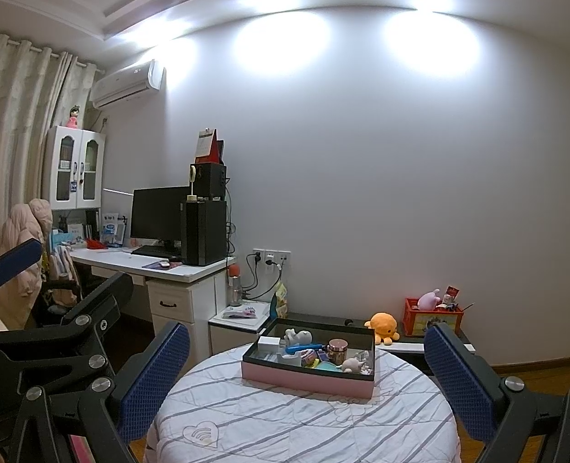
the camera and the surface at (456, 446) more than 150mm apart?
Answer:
Yep
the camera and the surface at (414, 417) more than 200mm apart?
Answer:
Yep
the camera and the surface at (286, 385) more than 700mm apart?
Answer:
Nope
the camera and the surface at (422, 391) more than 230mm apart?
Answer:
Yep
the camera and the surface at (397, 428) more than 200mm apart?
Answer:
Yep
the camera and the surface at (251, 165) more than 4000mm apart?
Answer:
Nope
